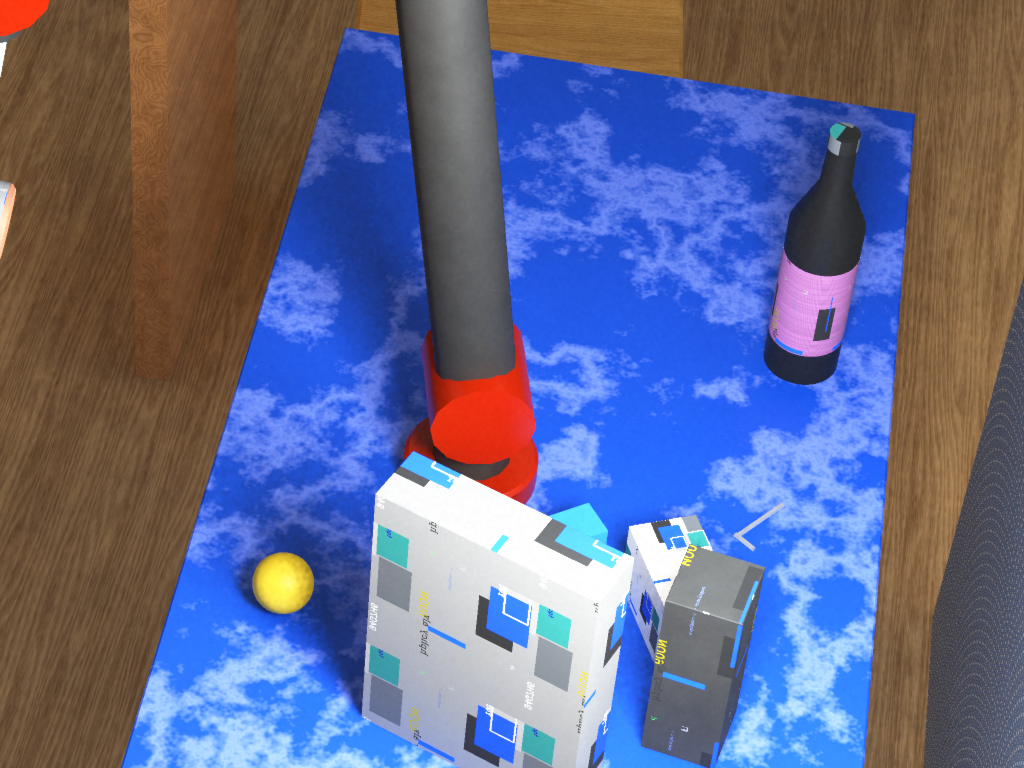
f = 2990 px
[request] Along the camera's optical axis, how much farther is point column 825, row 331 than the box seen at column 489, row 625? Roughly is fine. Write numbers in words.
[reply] forty-seven centimetres
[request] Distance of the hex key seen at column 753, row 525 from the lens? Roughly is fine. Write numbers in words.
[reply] two hundred eighty-seven centimetres
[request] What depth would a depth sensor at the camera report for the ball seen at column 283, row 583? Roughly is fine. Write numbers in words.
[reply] two hundred seventy-two centimetres
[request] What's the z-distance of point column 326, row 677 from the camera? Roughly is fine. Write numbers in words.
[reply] two hundred seventy-one centimetres
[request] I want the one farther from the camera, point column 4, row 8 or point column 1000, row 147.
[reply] point column 1000, row 147
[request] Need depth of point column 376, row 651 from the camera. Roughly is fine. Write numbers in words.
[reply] two hundred sixty centimetres
